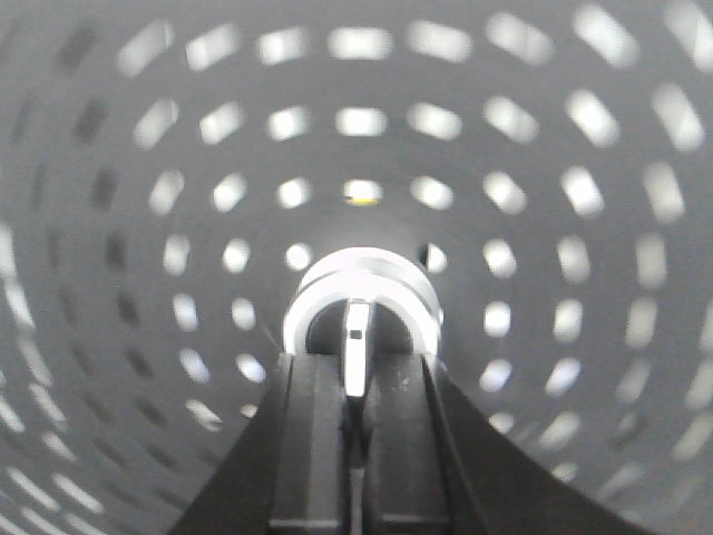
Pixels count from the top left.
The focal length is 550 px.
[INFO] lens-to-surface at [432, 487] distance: 7.6 cm
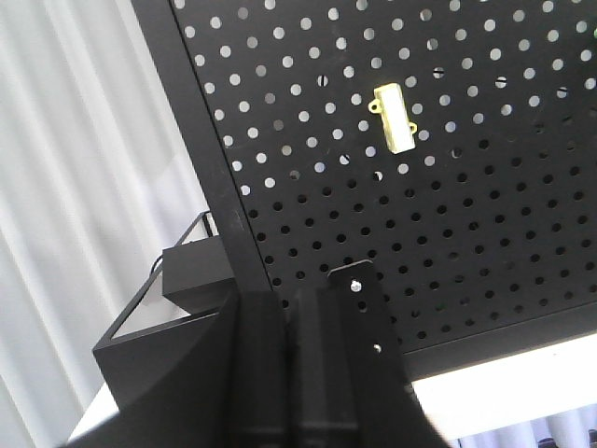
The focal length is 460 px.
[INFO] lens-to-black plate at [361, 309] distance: 29.7 cm
